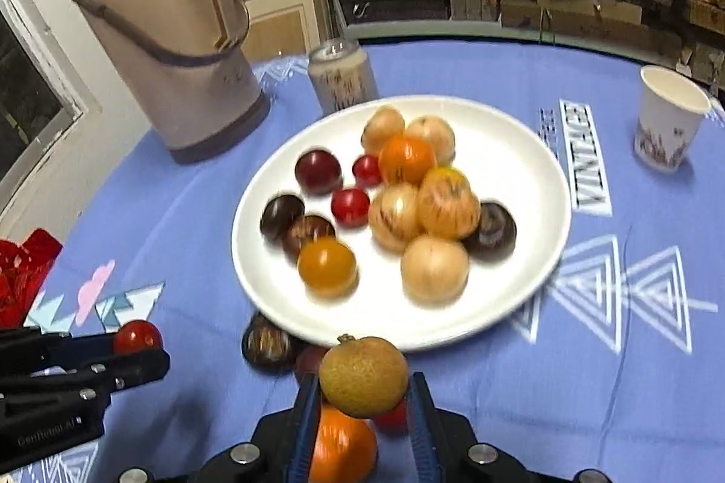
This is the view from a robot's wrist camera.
Give your best guess for how wide the small yellow-brown fruit located at (364, 375) is.
Answer:
1.1 inches wide.
Say which is nearer to the lens: the white plate located at (541, 197) or the small yellow-brown fruit located at (364, 375).
Answer:
That would be the small yellow-brown fruit.
Where along the depth axis is the tan thermos jug located at (168, 36), counting from the camera?
Answer:
11.1 inches from the camera.
